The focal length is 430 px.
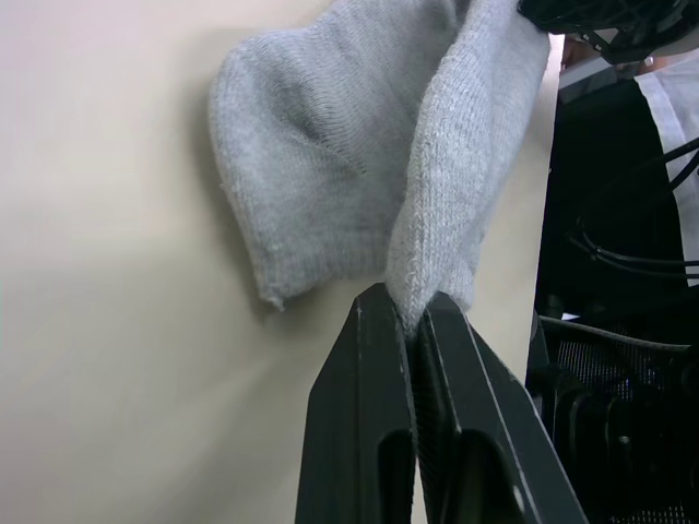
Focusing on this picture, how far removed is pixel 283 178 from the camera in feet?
0.344

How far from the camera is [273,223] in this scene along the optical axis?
0.324ft

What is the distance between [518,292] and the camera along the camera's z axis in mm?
189

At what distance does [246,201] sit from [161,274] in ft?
0.079

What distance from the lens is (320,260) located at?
10.3 centimetres

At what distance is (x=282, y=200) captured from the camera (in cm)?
10.2

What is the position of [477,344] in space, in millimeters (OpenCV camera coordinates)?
(21, 13, 70)

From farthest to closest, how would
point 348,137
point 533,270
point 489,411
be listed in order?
point 533,270
point 348,137
point 489,411

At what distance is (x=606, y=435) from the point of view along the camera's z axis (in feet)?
0.940

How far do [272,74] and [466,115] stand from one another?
4.8cm

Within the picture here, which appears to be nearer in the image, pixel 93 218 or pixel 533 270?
pixel 93 218

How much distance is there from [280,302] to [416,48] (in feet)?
0.365

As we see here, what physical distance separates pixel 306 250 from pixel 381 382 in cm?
4.6

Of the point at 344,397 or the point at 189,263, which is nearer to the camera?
the point at 344,397

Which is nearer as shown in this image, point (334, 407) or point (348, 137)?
point (334, 407)

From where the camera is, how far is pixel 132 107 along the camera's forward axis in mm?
90

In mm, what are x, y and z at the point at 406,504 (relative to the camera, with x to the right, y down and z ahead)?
(8, 34, 60)

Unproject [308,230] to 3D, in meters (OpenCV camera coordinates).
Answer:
(-0.010, -0.008, 0.104)

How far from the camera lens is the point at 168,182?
0.297 feet

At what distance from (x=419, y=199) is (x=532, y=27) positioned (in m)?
0.159

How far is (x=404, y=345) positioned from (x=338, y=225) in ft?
0.142

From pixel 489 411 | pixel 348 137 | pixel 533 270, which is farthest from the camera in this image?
pixel 533 270

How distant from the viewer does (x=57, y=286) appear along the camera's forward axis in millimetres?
76
